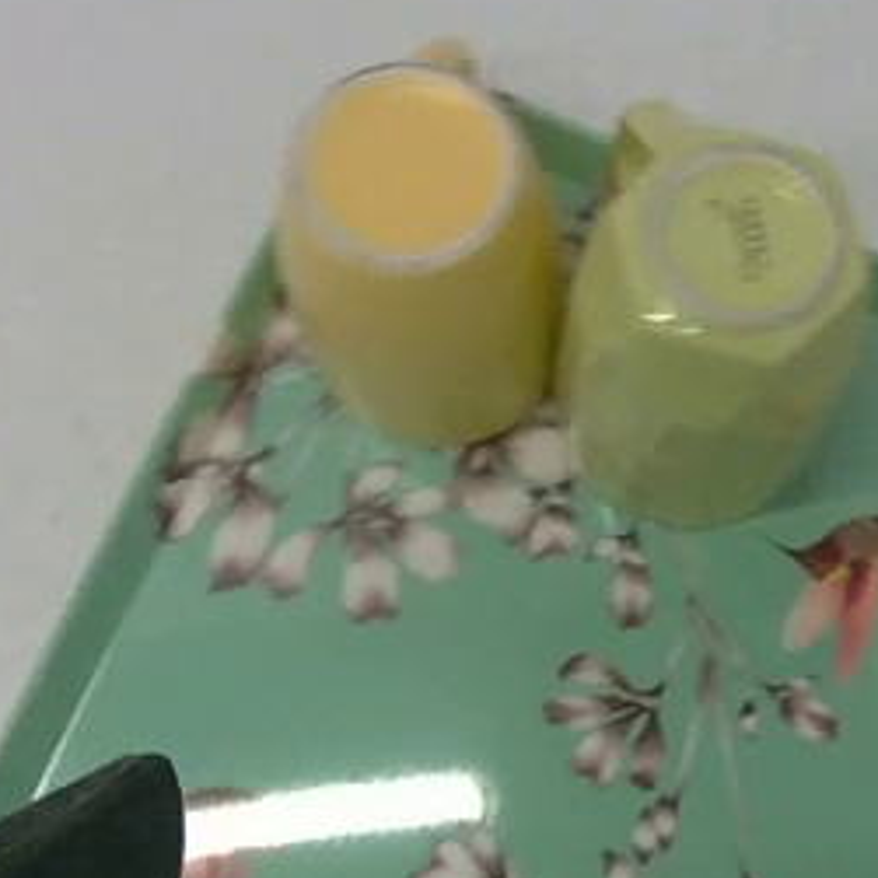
Dragging a cursor across the photo from the right edge to the left edge, which would it pass first, the mug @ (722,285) or the yellow cup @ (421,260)?
=> The mug
Suppose a toss meant for the yellow cup hit the mug instead. Did it go wide to the right or left of the target, as seen by the camera?
=> Right
